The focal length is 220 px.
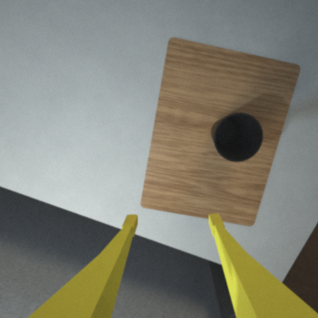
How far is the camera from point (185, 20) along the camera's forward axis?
386 millimetres

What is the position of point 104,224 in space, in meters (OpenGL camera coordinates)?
(-0.214, -0.258, -0.876)

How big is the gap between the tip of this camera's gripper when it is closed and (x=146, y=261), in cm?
65.4

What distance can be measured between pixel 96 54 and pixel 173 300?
674 millimetres

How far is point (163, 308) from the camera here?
1.972 feet

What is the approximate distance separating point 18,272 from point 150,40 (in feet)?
2.053

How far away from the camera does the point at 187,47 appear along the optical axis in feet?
1.292

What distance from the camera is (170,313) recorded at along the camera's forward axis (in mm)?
594

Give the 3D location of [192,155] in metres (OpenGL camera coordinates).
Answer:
(0.068, 0.006, -0.437)

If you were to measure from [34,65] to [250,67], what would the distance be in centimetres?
40.6

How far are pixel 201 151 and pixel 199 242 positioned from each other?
0.683ft

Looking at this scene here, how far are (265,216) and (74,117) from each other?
45.0 cm

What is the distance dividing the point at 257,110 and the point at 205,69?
0.421 feet

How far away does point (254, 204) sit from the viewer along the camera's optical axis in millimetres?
450

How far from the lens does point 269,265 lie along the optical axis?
481mm

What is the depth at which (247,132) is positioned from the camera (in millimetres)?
369

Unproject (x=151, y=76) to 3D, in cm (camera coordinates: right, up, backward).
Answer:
(-1.3, 15.7, -41.1)

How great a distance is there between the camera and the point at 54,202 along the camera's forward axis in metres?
0.482

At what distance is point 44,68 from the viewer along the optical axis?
16.65 inches
